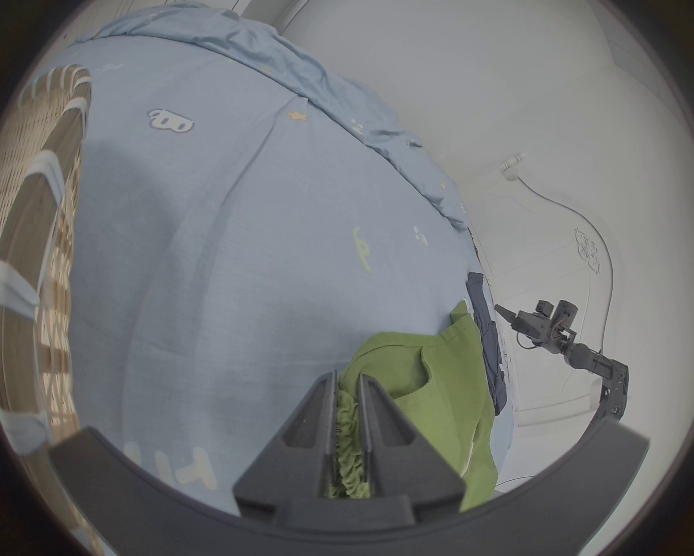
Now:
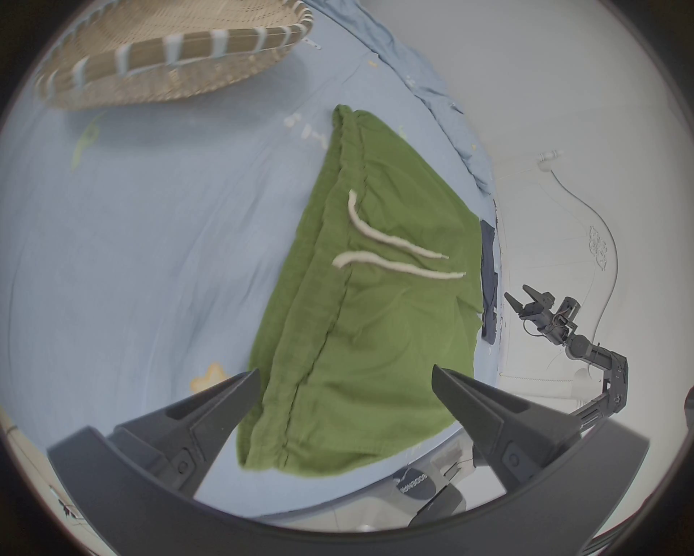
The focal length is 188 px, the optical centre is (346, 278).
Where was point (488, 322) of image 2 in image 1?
[498, 394]
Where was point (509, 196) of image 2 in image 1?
[482, 217]
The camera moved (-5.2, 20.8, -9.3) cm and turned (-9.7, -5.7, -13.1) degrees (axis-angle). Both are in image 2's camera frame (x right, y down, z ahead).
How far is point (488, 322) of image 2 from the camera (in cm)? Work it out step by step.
In image 1: (498, 394)
Lens distortion: too large to triangulate
Estimated depth ≈ 48.5 cm
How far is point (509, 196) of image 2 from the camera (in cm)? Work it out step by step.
In image 1: (482, 217)
Lens distortion: too large to triangulate
Estimated depth ≈ 88.3 cm
